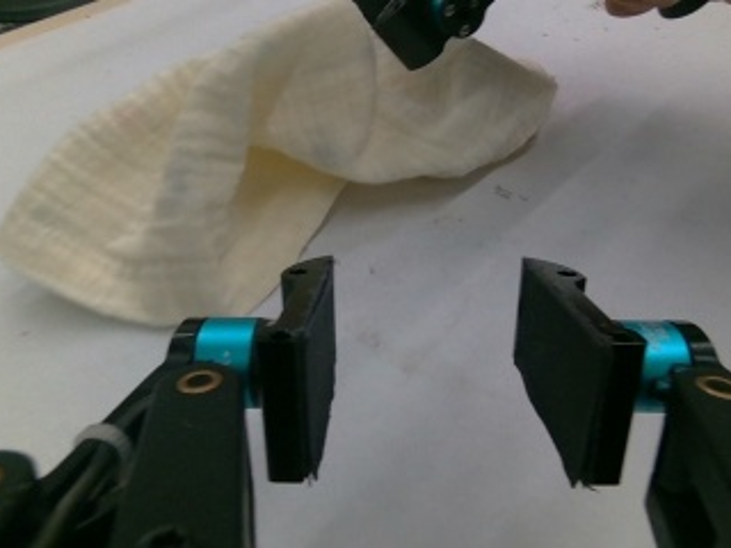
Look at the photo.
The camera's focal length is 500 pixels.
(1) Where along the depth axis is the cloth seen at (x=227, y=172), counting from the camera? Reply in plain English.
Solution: The distance from the camera to the cloth seen at (x=227, y=172) is 19.1cm.
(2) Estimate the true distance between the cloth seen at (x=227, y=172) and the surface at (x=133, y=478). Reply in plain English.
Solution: A straight line from the cloth seen at (x=227, y=172) to the surface at (x=133, y=478) would be 15.3cm long.
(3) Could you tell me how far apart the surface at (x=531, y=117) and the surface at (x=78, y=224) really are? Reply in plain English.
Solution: A string stretched from the surface at (x=531, y=117) to the surface at (x=78, y=224) would measure 20.8cm.
